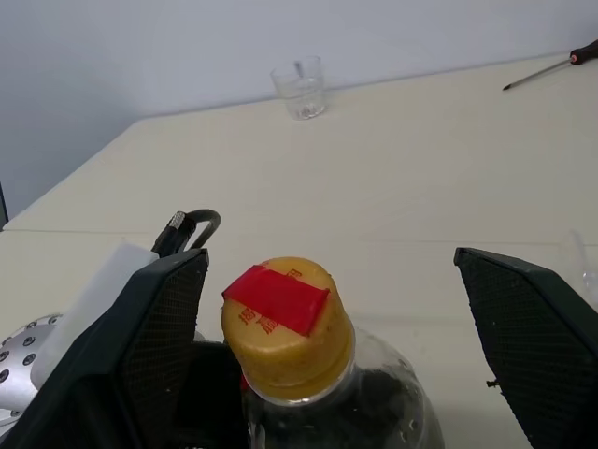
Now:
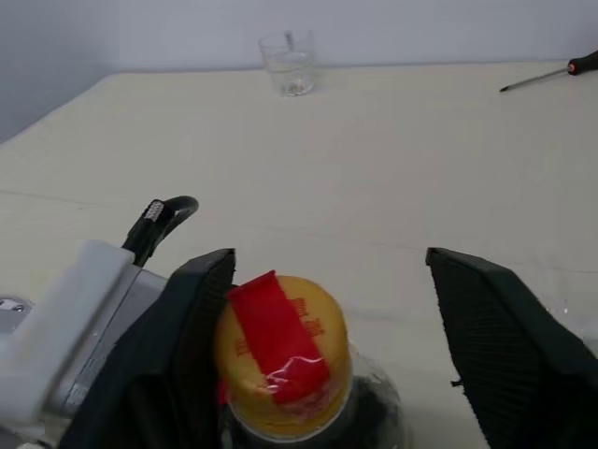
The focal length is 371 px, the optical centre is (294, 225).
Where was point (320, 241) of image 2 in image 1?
[343, 253]
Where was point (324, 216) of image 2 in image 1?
[346, 228]
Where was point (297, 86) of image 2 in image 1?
[310, 109]
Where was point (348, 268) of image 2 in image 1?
[373, 276]
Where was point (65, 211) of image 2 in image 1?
[103, 248]
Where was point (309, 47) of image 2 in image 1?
[318, 72]
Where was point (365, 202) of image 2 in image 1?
[385, 211]
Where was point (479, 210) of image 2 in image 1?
[500, 206]
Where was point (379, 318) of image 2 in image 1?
[408, 321]
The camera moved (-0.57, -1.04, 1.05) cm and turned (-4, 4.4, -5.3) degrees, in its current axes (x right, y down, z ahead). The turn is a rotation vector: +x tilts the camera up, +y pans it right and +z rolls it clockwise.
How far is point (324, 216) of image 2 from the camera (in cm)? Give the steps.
Match in image 1: (346, 228)
Lens distortion: small
With the camera's turn undone = (346, 228) rotated by (4, -4.4, 5.3) degrees = (318, 206)
Disparity in y = 206 - 216 = -10 px
Pixels from centre = 206 - 225 = -19 px
Depth = (focal length · move down - pixels from centre · move ahead) / disparity = (371 · (-1.04) - (-19) · 1.05) / (-10) = (-385.84 - (-19.95)) / (-10) = -365.89 / (-10) = 36.6 cm
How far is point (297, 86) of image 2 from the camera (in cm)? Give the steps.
Match in image 1: (310, 109)
Lens distortion: small
With the camera's turn undone = (310, 109) rotated by (4, -4.4, 5.3) degrees = (294, 81)
Disparity in y = 81 - 86 = -5 px, too small to triangulate
Depth by eye ≈ 55.2 cm
